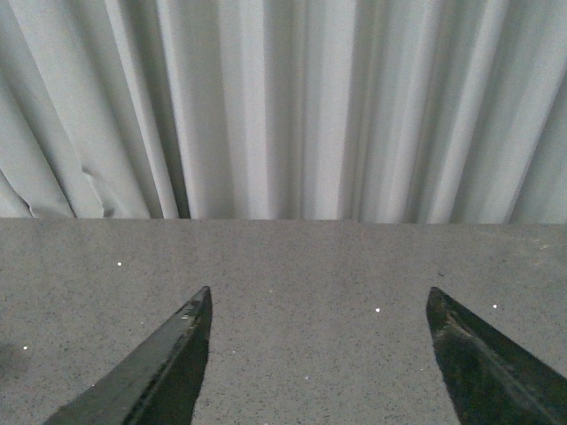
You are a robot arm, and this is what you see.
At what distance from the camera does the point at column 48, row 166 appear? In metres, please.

0.641 m

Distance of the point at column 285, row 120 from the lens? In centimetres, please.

62.6 cm

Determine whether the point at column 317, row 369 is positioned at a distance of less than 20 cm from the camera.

no

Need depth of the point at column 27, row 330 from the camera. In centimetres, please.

45.4 cm

